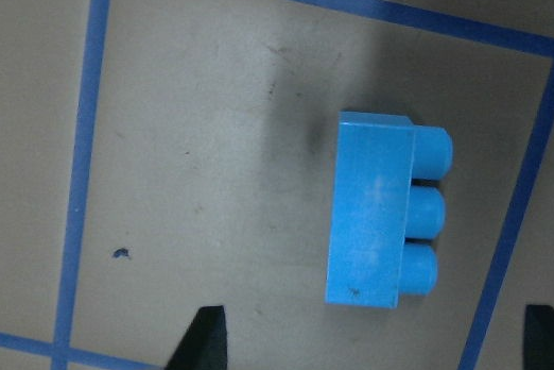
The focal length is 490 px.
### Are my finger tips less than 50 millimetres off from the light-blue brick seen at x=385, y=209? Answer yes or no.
no

